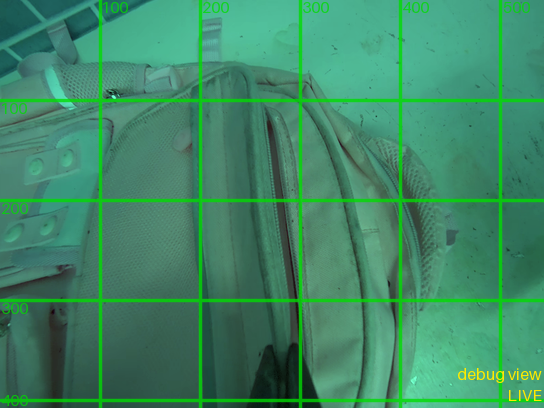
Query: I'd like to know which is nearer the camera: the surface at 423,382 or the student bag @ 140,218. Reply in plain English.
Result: Pretty sure it's the student bag @ 140,218.
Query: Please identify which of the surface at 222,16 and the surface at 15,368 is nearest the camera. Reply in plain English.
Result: Going with the surface at 15,368.
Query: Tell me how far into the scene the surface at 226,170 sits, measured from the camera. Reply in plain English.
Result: 5.6 inches, roughly.
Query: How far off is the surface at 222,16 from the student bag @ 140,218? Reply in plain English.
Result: Just about 11.6 inches.
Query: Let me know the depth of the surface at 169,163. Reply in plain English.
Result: The camera is 6.7 inches from the surface at 169,163.
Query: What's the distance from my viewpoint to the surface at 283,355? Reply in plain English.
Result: Looks like 3.3 inches.
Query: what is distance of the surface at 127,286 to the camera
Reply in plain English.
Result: Roughly 5.7 inches.
